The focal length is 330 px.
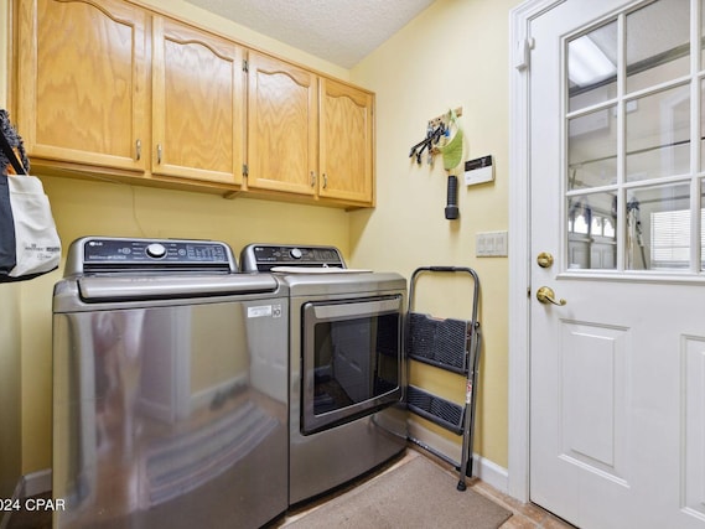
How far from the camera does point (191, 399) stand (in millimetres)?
1186

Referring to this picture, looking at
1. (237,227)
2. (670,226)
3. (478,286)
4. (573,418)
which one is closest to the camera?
(670,226)

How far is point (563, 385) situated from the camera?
4.36ft

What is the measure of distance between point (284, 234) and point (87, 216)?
103cm

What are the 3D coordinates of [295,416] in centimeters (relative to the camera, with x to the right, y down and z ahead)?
(-23, 64, 141)

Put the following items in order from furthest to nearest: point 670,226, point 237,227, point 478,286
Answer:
point 237,227 → point 478,286 → point 670,226

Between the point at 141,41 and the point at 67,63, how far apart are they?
31 cm

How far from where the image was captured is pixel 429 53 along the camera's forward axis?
6.18 ft

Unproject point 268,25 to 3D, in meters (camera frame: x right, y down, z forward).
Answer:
(-0.51, -1.46, 2.05)

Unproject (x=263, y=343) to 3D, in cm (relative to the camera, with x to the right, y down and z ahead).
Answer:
(-35, 31, 134)

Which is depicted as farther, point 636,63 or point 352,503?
point 352,503

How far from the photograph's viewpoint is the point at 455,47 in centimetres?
173

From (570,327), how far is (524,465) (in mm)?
654

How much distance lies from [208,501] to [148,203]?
1459mm

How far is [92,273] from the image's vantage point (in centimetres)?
144

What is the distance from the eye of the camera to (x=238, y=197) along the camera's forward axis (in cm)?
208

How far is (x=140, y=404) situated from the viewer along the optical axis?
1.10m

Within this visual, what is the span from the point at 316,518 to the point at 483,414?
2.90 feet

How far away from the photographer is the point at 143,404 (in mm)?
1106

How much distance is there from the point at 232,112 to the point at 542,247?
1.65 m

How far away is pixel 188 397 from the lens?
118 cm

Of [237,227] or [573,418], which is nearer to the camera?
[573,418]

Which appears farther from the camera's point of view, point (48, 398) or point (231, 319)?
point (48, 398)
